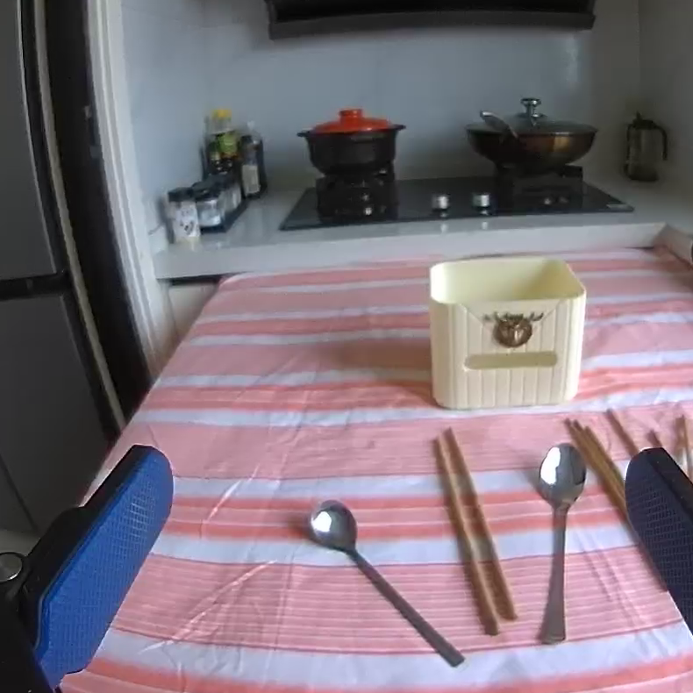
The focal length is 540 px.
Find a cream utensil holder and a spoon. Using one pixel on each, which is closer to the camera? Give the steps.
Cream utensil holder: at (504, 320), depth ≈ 51.6 cm
Spoon: at (334, 526), depth ≈ 39.3 cm
Comparison: 39.3 < 51.6
Answer: spoon
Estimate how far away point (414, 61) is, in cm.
138.0
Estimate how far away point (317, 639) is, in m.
0.31
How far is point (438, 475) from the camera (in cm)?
46.6
